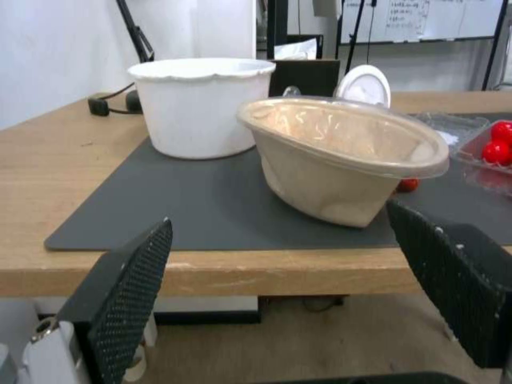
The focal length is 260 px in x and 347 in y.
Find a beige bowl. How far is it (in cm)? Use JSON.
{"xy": [342, 172], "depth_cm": 20.3}
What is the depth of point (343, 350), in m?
1.044
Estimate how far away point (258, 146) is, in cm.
25.7
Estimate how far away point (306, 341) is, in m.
1.078
